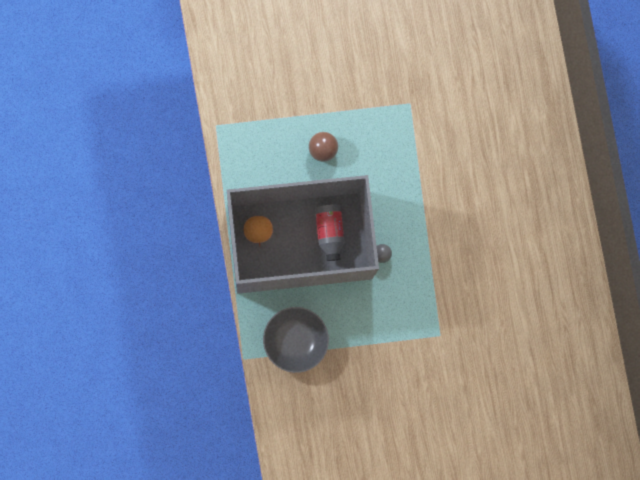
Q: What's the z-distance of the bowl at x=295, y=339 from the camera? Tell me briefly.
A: Depth: 4.27 m.
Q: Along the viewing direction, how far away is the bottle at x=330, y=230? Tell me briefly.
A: It's roughly 4.24 m from the lens.
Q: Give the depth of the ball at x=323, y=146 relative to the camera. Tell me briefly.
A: I'd say 4.26 m.
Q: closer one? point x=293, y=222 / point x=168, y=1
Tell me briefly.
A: Point x=293, y=222 is closer to the camera.
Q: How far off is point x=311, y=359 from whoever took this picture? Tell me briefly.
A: About 4.25 m.
